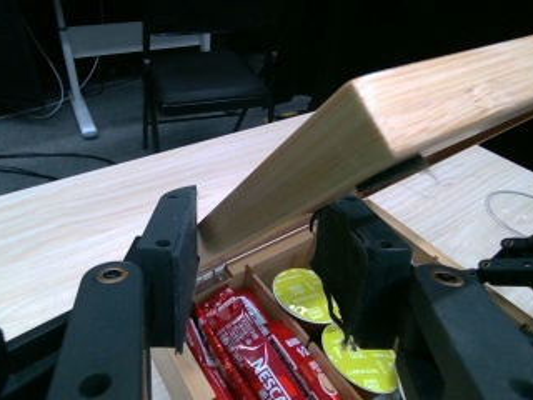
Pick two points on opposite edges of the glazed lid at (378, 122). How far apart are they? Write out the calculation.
Physical size ≈ 1.4 cm
Endpoints: (358, 79), (397, 162)
Size in pixels = √((397 - 358)² + (162 - 79)²) = 92 px
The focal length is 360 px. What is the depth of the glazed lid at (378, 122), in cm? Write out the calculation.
Distance from the camera = focal length · physical size / size in pixels = 360 · 1.4 / 92 = 5.5 cm
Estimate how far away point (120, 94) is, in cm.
210.0
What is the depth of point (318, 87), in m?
1.702
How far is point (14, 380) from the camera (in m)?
0.062
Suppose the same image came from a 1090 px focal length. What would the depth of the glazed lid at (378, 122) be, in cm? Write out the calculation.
Distance from the camera = focal length · physical size / size in pixels = 1090 · 1.4 / 92 = 16.6 cm
